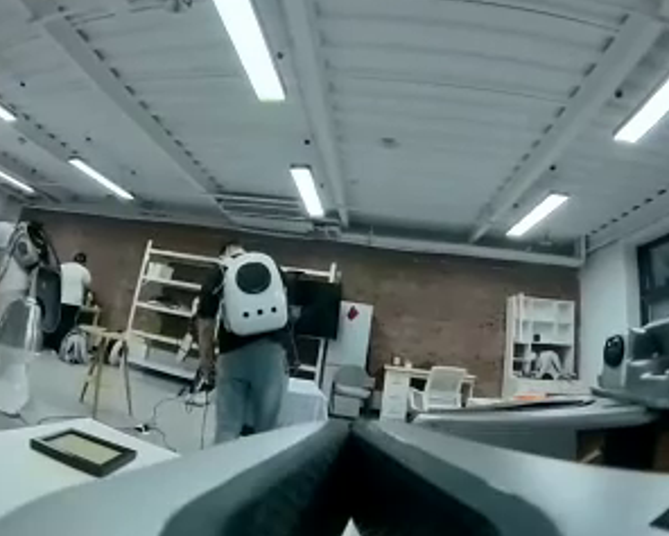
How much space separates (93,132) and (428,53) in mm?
3871

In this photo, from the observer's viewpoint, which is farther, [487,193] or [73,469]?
[487,193]

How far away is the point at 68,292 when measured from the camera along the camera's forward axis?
4.171m

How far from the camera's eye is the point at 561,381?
13.046 ft

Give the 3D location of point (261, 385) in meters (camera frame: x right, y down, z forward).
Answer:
(-0.385, 0.617, 1.730)

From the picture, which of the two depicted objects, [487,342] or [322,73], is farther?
[487,342]

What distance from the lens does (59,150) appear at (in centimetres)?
378.9

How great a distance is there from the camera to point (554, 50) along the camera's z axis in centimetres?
164.7

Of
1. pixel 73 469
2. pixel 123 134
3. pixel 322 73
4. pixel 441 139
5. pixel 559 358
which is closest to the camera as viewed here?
pixel 73 469

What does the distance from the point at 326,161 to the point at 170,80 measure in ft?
5.235

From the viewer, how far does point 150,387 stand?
12.387 ft

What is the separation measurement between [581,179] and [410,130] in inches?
77.15

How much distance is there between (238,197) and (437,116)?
299.7cm

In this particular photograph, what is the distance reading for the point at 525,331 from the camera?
4435mm

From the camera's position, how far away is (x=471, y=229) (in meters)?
4.573

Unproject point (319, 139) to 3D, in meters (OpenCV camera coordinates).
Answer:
(-0.132, -1.113, 2.815)

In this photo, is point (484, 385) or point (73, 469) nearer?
point (73, 469)

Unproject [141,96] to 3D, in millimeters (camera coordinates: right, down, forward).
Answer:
(-1831, -1590, 2747)

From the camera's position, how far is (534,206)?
320.4 cm

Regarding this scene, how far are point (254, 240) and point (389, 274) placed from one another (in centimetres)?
199.0

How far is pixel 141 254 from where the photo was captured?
4846mm

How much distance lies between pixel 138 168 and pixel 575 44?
506.4 cm

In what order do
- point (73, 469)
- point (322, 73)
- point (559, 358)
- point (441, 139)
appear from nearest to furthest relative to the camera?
point (73, 469)
point (322, 73)
point (441, 139)
point (559, 358)
